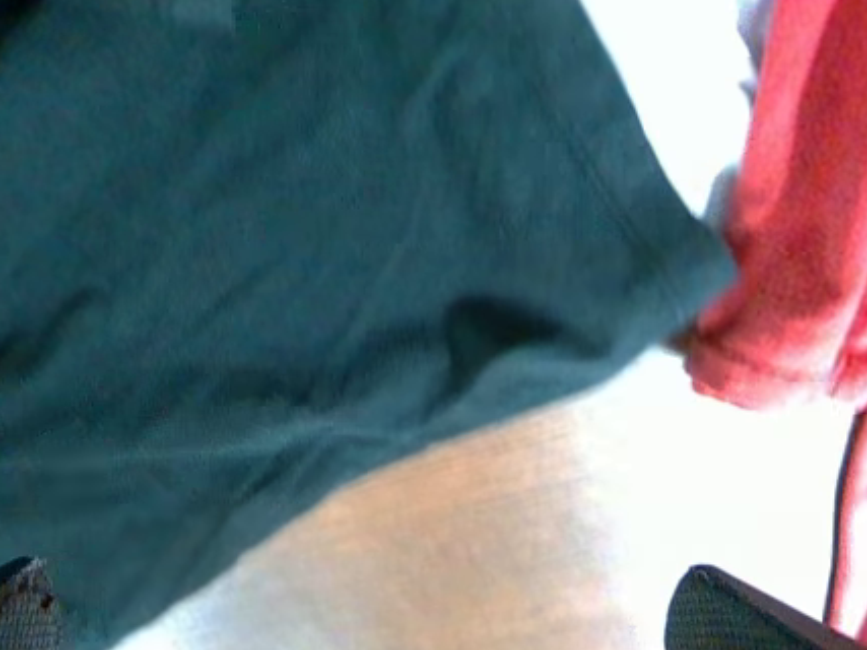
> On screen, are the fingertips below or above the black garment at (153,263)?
below
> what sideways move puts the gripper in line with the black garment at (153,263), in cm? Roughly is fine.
8 centimeters to the left
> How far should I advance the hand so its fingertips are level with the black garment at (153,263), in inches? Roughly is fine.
7 inches
